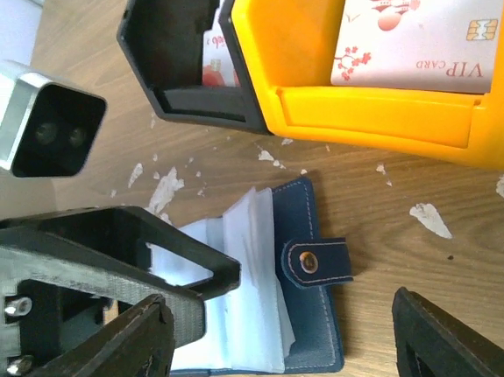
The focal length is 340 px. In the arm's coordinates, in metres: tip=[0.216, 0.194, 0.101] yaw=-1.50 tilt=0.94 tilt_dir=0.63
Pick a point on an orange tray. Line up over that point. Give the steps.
Orange tray: pixel (377, 116)
Where the gripper would land: (394, 308)
Offset right in the image ~ 0.015 m (measured in the arm's xy plane; from this camera angle, the point appears left of the landing spot)
Offset up in the image ~ 0.080 m
Image right, in the arm's axes = (cos(yaw), sin(yaw)) = (cos(-1.50), sin(-1.50)) = (0.071, -0.997)
Image up, in the arm's axes = (-sin(yaw), cos(yaw)) = (0.997, 0.071)
Move = offset right * image right + offset up * image up = 0.015 * (0.071, -0.997) + 0.080 * (0.997, 0.071) = (0.081, -0.009) m
New position = tip + move = (0.216, 0.194) + (0.081, -0.009) = (0.297, 0.185) m
Length of the move = sqrt(0.081**2 + (-0.009)**2) = 0.081 m
Lined up before the move (within 0.02 m)? 0.081 >= 0.02, so no
